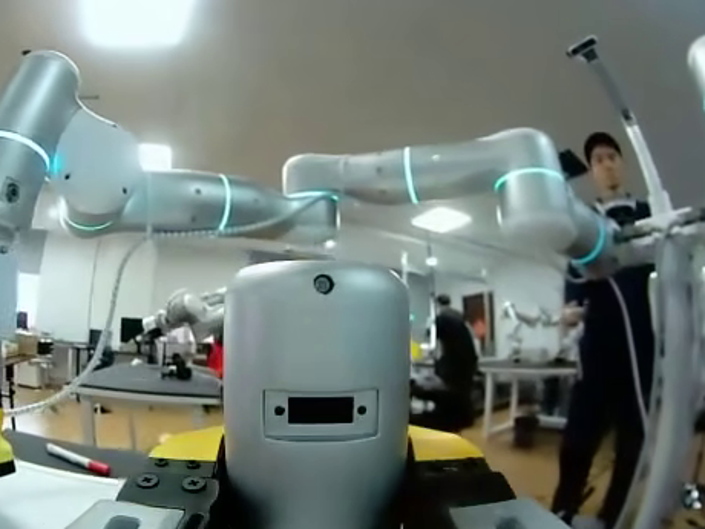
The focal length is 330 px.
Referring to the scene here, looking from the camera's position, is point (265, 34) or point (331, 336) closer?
point (331, 336)

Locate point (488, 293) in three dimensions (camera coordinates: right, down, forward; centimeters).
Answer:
(219.6, 43.4, 491.3)

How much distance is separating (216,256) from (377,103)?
328.7cm

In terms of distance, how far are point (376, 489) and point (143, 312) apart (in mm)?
4702

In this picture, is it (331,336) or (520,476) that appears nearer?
(331,336)

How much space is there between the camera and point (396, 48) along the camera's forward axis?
1696 mm

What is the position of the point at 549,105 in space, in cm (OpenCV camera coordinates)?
(157.2, -127.6, 199.2)

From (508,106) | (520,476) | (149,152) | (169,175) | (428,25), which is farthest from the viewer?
(149,152)

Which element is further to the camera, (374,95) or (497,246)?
(497,246)

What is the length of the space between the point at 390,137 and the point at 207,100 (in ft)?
4.966

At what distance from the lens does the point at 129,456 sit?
37.4 cm

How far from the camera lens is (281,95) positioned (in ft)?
6.891

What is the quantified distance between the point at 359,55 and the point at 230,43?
2.636 ft

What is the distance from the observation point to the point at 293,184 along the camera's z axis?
0.551 m

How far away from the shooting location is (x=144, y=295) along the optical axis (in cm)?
381.4

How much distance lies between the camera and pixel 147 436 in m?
2.112

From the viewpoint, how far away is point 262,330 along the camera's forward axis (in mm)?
72

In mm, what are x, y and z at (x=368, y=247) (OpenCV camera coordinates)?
(239, -249, 4795)

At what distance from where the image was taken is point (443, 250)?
5.057 m

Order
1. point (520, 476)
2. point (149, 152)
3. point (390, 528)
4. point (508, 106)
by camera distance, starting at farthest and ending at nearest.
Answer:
1. point (149, 152)
2. point (508, 106)
3. point (520, 476)
4. point (390, 528)

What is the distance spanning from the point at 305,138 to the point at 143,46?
1.563 meters

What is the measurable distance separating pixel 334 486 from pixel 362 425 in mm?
17

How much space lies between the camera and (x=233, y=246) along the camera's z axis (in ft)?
15.081
